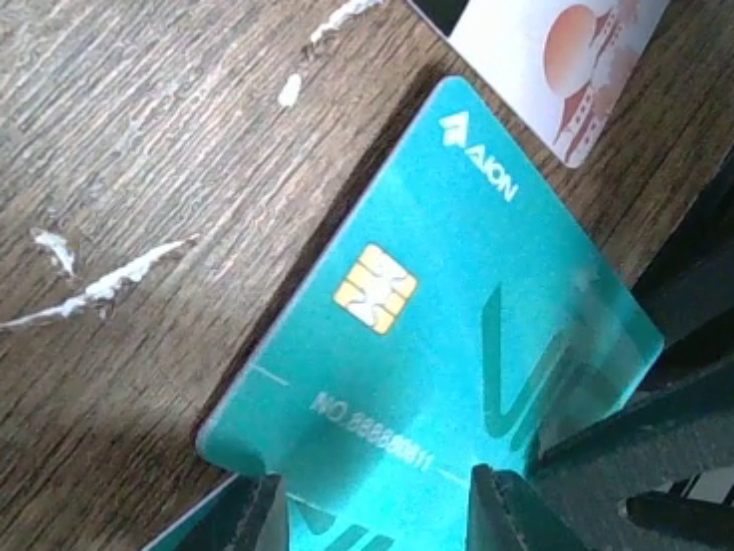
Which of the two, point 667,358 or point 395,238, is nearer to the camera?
point 395,238

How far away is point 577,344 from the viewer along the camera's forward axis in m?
0.132

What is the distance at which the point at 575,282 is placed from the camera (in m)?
0.126

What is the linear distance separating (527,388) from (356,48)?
0.065m

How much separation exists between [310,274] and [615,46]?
0.196ft

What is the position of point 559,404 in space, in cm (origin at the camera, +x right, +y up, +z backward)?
(3.3, -2.2, -13.4)

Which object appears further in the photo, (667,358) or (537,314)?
(667,358)

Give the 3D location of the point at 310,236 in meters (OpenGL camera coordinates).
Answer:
(-0.007, 0.005, -0.091)

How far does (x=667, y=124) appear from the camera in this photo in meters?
0.132

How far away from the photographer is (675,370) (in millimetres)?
161

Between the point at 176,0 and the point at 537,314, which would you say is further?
the point at 537,314

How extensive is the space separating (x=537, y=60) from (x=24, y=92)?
0.066 meters

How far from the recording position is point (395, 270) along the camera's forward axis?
10.0 cm

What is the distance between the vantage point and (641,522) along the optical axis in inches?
5.05

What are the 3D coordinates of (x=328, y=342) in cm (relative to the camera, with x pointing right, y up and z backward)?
(-0.5, -0.8, -9.7)

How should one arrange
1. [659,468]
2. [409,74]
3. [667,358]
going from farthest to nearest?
1. [667,358]
2. [659,468]
3. [409,74]

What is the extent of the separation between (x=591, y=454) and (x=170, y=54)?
90 mm

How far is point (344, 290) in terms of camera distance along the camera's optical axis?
9.6 cm

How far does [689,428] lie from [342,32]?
74mm

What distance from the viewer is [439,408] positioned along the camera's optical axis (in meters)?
0.115

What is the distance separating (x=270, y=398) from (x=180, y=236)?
0.080 ft

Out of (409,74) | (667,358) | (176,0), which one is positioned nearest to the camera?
(176,0)

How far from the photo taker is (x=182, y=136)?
0.077 metres
